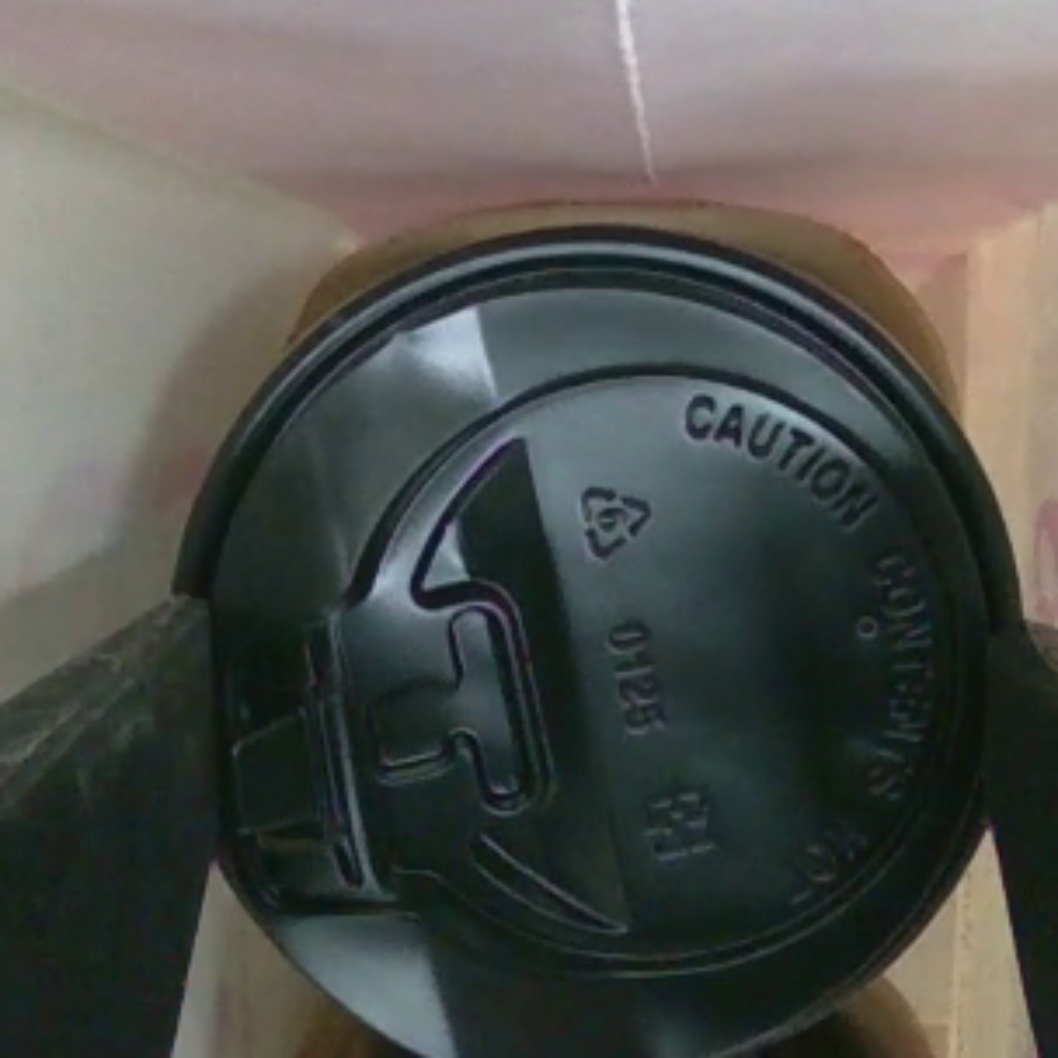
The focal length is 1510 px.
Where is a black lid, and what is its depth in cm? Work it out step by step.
Position in the image: (596, 558)
Endpoints: (223, 713), (1014, 587)
Size in pixels = √((1014 − 223)² + (713 − 587)²) = 801 px
Real size ≈ 7.6 cm
Distance = focal length × real size ÷ size in pixels = 1510 × 7.6 ÷ 801 = 14.3 cm
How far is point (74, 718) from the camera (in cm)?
11.2
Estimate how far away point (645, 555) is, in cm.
14.5
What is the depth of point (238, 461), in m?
0.139
